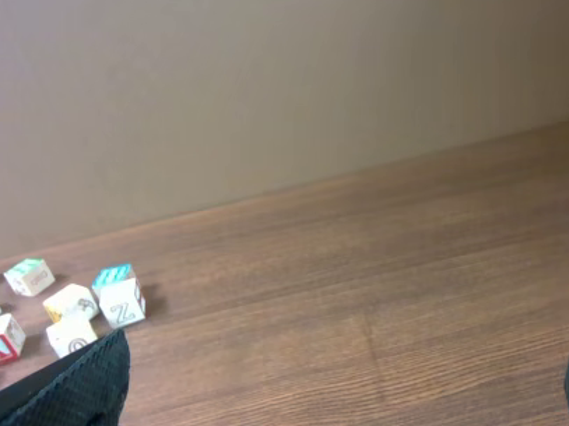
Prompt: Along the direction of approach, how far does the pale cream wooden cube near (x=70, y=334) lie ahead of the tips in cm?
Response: 22.1 centimetres

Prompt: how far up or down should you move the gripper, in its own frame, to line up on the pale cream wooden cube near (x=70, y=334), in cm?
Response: Down by 19.5 centimetres

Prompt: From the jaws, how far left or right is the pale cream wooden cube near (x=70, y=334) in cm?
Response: Left by 23.5 centimetres

